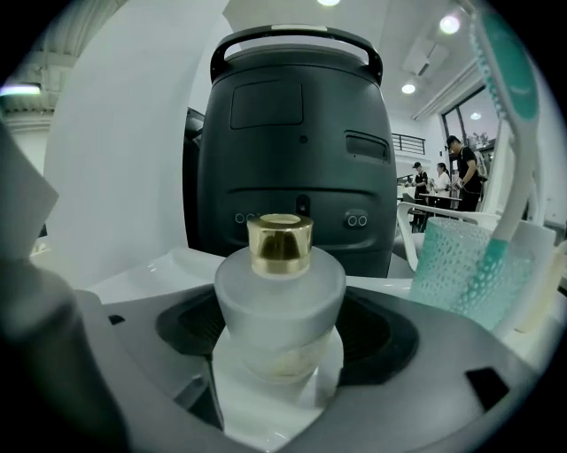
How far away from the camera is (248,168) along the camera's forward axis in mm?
251

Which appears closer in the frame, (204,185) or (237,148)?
(237,148)

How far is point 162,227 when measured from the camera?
195 mm

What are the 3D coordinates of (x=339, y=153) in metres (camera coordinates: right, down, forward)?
(0.115, -0.138, 0.235)

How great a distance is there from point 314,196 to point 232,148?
0.640 ft

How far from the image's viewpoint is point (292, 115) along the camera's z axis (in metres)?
0.223

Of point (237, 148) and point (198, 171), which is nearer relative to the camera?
point (237, 148)

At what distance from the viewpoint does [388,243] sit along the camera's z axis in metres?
0.272

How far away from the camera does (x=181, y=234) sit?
0.236m

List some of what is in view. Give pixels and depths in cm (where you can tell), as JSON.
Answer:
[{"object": "bottle", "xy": [281, 293]}, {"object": "large black appliance", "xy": [292, 134], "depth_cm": 23.1}, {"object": "teal textured plastic cup", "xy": [454, 266]}]

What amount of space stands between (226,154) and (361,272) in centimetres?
39.9

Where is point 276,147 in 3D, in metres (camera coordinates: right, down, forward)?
(-0.009, -0.147, 0.238)

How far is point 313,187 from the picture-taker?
24.8 centimetres

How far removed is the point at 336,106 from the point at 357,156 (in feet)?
0.385

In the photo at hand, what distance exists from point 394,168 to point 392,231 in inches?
5.96

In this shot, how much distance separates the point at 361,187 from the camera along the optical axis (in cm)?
24.6

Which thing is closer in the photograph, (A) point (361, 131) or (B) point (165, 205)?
(B) point (165, 205)

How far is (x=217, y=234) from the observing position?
0.282 metres
